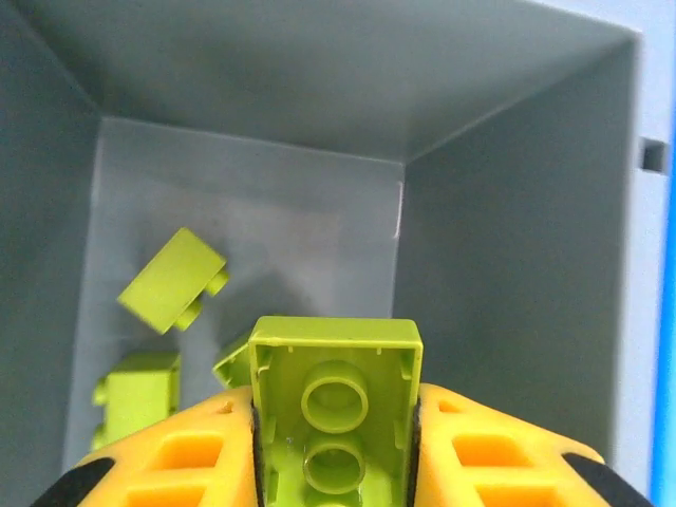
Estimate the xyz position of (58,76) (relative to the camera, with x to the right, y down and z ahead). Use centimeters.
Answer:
(-8.2, -5.4, 12.3)

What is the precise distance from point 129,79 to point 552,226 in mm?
130

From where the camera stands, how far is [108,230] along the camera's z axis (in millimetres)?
160

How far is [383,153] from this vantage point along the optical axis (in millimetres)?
182

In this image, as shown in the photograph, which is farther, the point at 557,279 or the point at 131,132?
the point at 131,132

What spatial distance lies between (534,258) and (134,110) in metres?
0.144

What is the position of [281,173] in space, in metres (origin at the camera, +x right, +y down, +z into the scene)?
(-0.022, -0.035, 0.178)

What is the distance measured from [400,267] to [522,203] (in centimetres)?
7.8

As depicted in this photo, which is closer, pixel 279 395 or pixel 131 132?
pixel 279 395

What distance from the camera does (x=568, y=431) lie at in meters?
0.094

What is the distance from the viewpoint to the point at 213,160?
17.1 centimetres

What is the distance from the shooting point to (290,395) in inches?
3.14

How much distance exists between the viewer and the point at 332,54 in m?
0.103

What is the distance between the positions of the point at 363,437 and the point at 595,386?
0.167ft

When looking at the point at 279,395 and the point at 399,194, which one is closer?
the point at 279,395

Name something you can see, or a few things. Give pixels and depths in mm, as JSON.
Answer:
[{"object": "open grey bin", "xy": [507, 265], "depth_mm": 119}, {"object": "green brick", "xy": [336, 413], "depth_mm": 79}]

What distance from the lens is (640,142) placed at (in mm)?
83

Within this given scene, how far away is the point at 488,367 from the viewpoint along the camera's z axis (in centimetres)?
12.4
